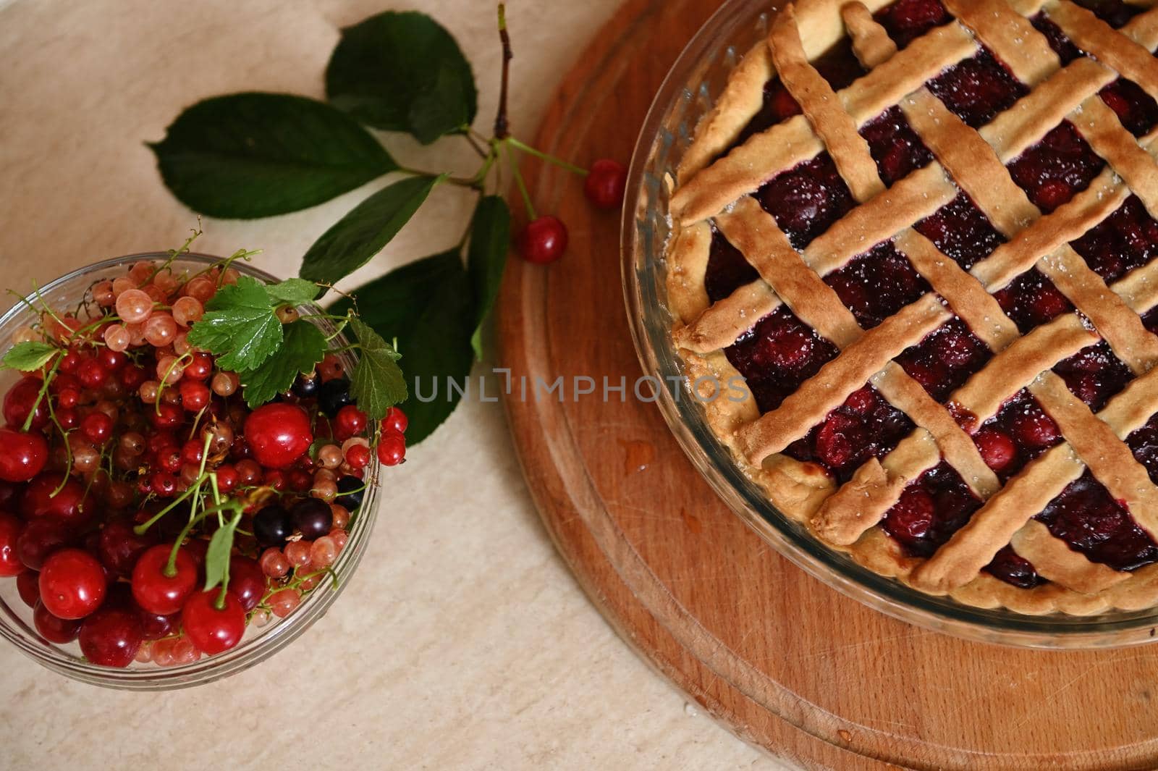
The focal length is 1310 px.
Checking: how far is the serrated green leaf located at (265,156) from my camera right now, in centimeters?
Its depth is about 48.3 centimeters.
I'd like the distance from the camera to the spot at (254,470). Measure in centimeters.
It's roughly 39.7 centimeters from the lens.
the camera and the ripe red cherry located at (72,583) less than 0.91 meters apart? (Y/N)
Y
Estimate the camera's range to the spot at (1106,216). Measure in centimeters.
The camera is 43.5 centimeters from the spot at (1106,216).
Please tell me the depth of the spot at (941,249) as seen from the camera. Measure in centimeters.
Looks like 43.6 centimeters.
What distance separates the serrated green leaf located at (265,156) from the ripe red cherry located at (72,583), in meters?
Just about 0.181 meters.
